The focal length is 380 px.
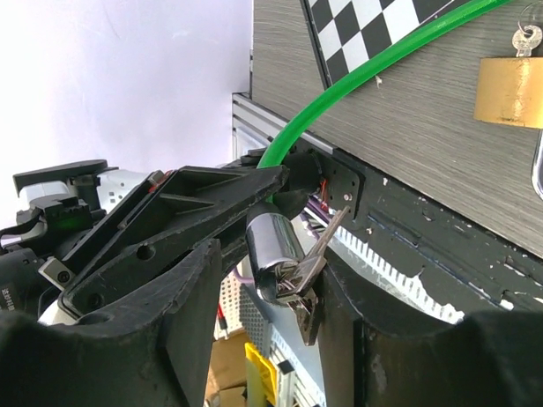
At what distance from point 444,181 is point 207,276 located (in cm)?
33.1

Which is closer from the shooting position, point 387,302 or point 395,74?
point 387,302

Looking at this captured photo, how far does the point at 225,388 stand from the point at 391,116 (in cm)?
288.7

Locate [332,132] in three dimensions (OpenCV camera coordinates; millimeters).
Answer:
(84, -97, 521)

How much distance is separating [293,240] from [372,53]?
320mm

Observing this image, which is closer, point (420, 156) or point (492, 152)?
point (492, 152)

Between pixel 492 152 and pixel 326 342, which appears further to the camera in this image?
pixel 492 152

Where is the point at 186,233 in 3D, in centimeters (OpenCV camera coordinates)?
(-4.2, 1.5, 19.0)

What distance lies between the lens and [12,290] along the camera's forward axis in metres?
0.234

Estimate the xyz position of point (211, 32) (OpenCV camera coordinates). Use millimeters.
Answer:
(-113, -320, 707)

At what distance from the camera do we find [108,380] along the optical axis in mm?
53

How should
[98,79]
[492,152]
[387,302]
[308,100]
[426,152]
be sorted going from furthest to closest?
[98,79], [308,100], [426,152], [492,152], [387,302]

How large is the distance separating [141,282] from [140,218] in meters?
0.037

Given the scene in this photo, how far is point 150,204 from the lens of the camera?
0.215 m

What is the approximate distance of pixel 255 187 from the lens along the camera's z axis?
0.192 m

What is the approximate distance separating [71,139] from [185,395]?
69.5cm

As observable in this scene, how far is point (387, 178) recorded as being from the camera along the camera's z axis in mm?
446

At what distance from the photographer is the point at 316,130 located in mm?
555

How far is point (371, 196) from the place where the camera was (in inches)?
18.69

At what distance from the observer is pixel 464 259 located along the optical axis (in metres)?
0.375

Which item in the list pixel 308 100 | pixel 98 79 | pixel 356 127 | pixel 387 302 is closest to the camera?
pixel 387 302

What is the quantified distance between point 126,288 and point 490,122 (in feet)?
1.026

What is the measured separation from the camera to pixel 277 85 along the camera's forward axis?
2.050ft
